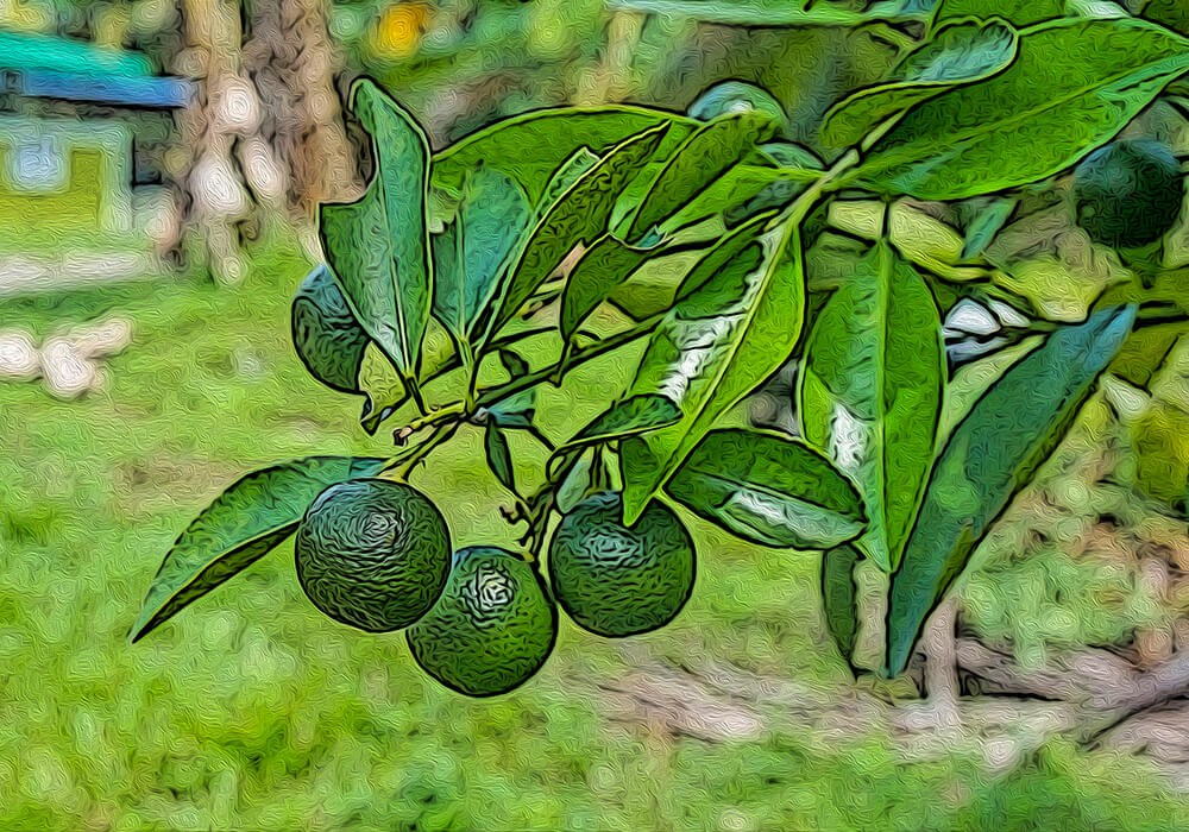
distance camera the cluster of limes located at <485, 586>
Measure in m. Tell me briefly.
Answer: 0.504 m from the camera.
longest dimension the cluster of limes located at <485, 586>
Measure in m. Tell me briefly.
Answer: Estimated 0.107 m.
What is the longest dimension of the green leaf located at <993, 466> (m)? Tell me briefly.
Answer: Roughly 0.122 m at its longest.
From this photo, how wide is the green citrus fruit located at <372, 554> (m)? Tell me briefly.
Answer: 0.040 m wide.
Measure the straight-line distance from the cluster of limes located at <485, 586> to the green leaf located at <993, 466>. Measure in m. Tell me briefly.
Answer: Approximately 0.144 m.
For this image, determine the depth of the green citrus fruit located at <372, 554>. Measure in m. Tell me briefly.
Answer: About 0.470 m from the camera.
